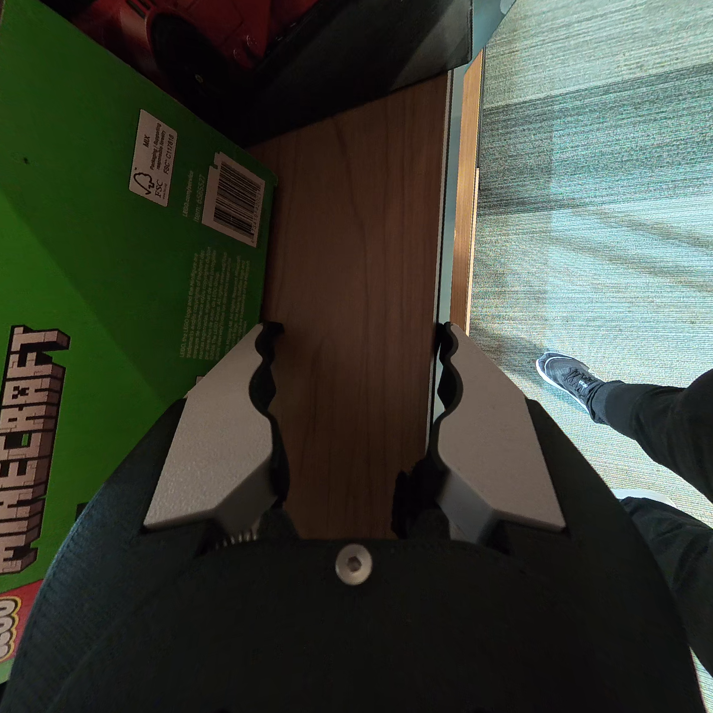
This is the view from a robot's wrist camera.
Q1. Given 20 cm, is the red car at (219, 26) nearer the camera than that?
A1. Yes

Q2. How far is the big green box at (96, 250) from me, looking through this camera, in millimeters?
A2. 91 mm

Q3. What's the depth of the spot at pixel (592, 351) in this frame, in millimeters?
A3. 1076 mm

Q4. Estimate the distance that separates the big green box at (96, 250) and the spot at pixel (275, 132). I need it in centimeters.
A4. 11.0 cm

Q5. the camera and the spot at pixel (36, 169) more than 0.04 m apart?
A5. Yes

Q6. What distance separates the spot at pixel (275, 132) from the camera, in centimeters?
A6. 15.3 cm

